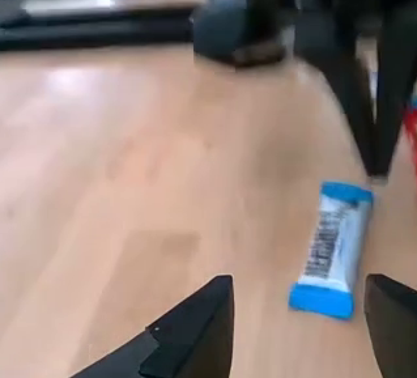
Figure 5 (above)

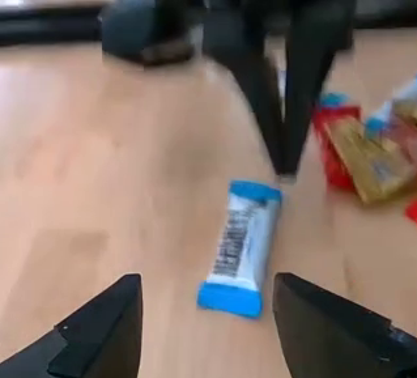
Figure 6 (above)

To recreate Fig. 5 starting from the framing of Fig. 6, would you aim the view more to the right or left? left
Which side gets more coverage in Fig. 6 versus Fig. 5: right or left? right
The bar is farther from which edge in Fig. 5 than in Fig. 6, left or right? left
